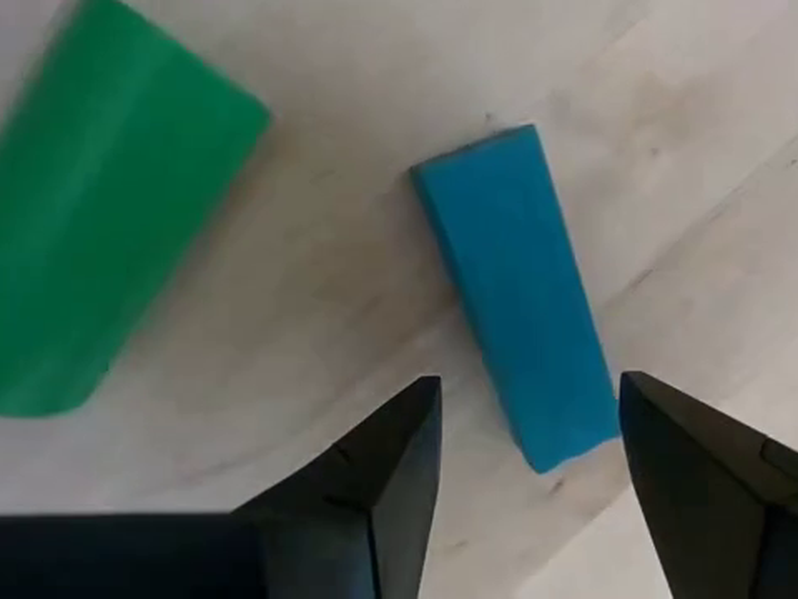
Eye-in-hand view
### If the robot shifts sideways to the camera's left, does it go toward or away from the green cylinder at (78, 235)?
toward

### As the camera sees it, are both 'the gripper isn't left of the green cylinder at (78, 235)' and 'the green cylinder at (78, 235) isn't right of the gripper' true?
yes

